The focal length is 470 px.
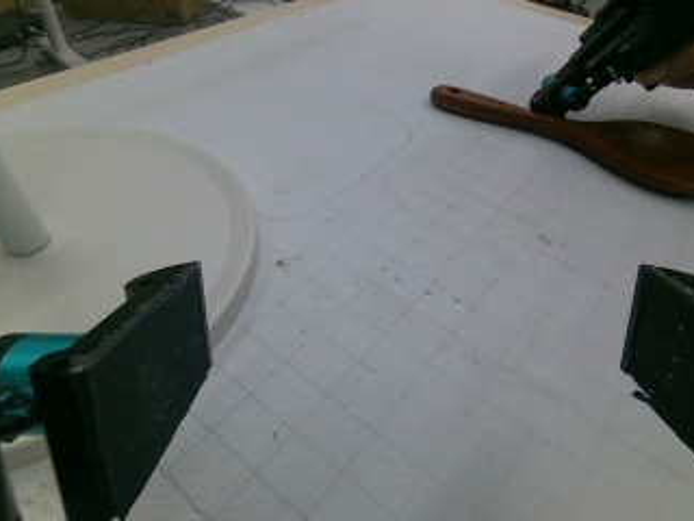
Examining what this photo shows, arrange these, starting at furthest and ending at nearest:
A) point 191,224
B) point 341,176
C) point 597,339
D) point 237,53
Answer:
point 237,53
point 341,176
point 191,224
point 597,339

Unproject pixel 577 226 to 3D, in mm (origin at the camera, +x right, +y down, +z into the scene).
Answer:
(136, -20, 269)

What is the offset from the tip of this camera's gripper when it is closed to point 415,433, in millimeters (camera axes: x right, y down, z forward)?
(11, 59, 66)

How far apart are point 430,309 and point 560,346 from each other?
0.061 metres

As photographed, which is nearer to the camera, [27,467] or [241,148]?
[27,467]

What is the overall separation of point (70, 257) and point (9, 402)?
17.8 cm

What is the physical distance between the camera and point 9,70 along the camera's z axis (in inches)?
67.79

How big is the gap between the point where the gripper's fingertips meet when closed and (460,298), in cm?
12.1

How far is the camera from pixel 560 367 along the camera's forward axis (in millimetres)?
201

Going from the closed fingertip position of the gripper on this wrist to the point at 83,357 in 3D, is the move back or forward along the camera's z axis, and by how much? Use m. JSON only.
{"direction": "back", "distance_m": 0.054}

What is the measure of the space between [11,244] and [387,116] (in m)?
0.245

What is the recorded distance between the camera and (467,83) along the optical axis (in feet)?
1.298

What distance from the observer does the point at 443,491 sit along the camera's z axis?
0.164 meters

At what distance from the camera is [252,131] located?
1.064ft

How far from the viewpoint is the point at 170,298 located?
7.9 cm

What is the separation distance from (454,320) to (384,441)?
68mm

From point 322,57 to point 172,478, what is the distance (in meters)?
0.359

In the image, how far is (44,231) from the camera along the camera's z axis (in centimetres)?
22.4

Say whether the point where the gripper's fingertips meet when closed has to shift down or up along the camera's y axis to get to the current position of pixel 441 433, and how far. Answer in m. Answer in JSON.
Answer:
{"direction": "down", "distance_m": 0.059}

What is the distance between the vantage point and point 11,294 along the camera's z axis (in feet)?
0.671

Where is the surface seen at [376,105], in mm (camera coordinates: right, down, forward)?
(23, -119, 359)

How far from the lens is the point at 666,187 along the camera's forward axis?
0.941ft

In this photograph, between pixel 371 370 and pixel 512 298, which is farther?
pixel 512 298

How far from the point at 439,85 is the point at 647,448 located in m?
0.282

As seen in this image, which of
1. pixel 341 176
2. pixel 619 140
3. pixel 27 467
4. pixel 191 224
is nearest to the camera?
pixel 27 467

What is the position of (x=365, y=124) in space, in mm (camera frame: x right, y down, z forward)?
(14, -97, 337)

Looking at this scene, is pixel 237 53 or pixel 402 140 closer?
pixel 402 140
